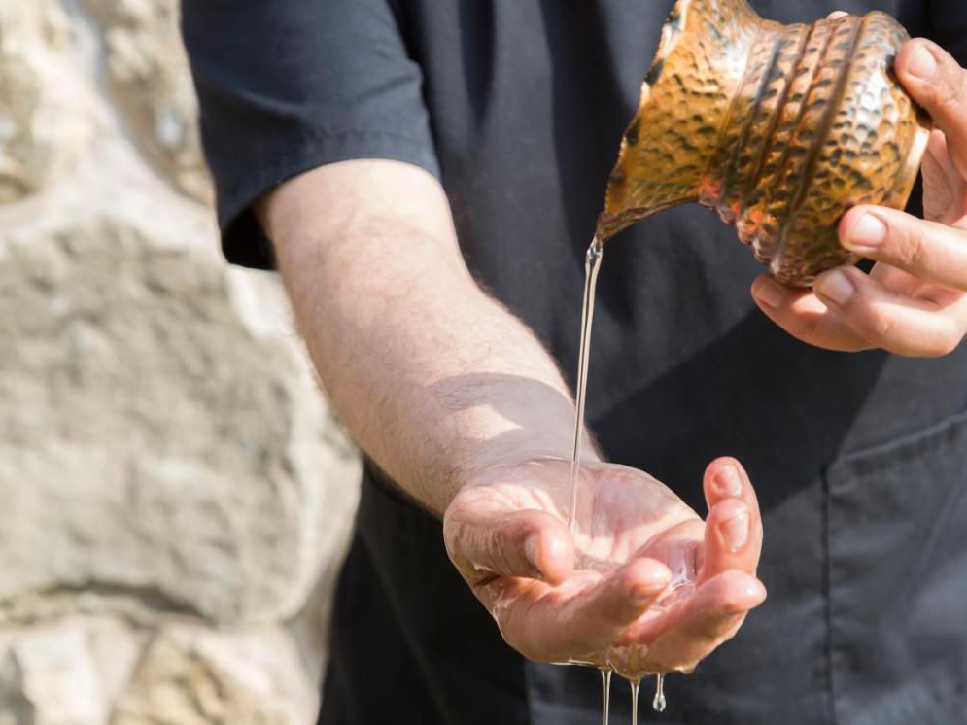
Q1. How far is the copper pitcher at column 768, row 124 from me, looking through this camera, in centimeters? Just the number.
A1. 85.8

Q2. How far is point column 715, row 9 from me, looking through this camera, in centimeters? Just the number.
A2. 85.7

Q3. How far is point column 1, row 270 from me, looking through this camera, in centimeters? Just the number.
A3. 139.2

Q4. How far is point column 517, row 67 from me, looking through this camera, in centimeters? Just the number.
A4. 112.9

Q5. How far is point column 572, row 159 from me, looking through this camera, in centimeters? Just the number.
A5. 113.7

Q6. Distance, point column 517, row 67 to the copper pitcher at column 768, row 124, in centimeters? Just the number.
A6. 30.0

